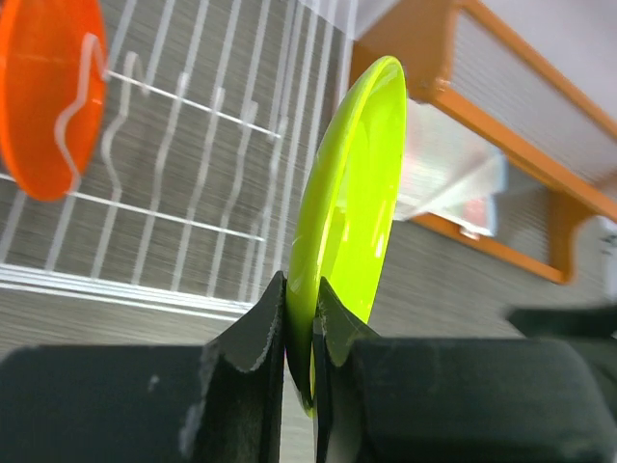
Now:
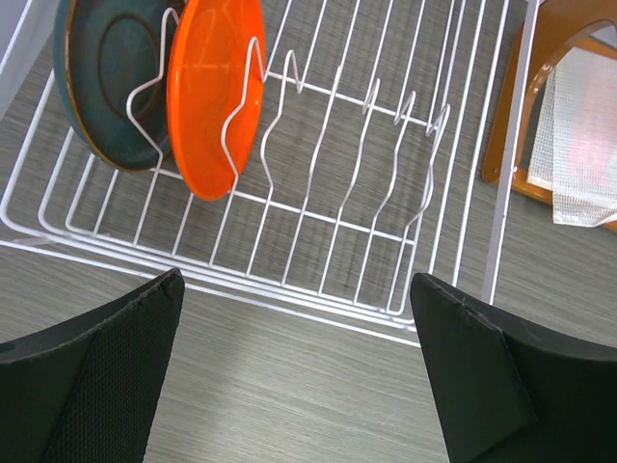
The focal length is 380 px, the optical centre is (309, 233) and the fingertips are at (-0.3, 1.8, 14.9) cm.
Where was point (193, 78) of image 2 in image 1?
[21, 69]
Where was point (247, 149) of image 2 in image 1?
[88, 150]
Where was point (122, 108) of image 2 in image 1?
out of view
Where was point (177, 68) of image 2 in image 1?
[3, 56]
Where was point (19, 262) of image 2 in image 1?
out of view
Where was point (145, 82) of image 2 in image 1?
out of view
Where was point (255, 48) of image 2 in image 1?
[95, 46]
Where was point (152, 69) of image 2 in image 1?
out of view
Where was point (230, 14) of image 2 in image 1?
[63, 7]
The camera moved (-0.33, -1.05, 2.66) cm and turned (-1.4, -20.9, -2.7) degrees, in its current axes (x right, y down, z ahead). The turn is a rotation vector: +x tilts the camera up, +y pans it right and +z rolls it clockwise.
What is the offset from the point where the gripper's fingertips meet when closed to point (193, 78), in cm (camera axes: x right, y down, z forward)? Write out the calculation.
In image 1: (21, 69)
Lens distortion: small, but there's too little parallax to triangulate reliably
Depth ~ 21.0 cm
Right of the camera ~ -6.5 cm
Down from the camera ~ -8.7 cm
From the fingertips = (right, down, depth) - fingertips = (-6.5, -8.7, 21.0) - (-0.3, 1.8, 14.9) = (-6.2, -10.5, 6.1) cm
If I closed now, would that point be between the fingertips? no
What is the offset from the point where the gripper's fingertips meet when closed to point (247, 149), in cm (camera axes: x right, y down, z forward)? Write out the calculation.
In image 1: (88, 150)
Lens distortion: small
Without the rotation = (88, 150) rotated by (1.4, 20.9, 2.7) degrees = (250, 145)
Parallax in y = 145 - 149 = -4 px, too small to triangulate
Depth ~ 32.3 cm
Right of the camera = (x - centre x) * depth / focal length = (247 - 309) * 32.3 / 380 = -5.3 cm
Down from the camera = (y - centre y) * depth / focal length = (149 - 233) * 32.3 / 380 = -7.1 cm
From the fingertips = (right, down, depth) - fingertips = (-5.3, -7.1, 32.3) - (-0.3, 1.8, 14.9) = (-5.0, -8.9, 17.4) cm
If I closed now, would that point be between the fingertips? no
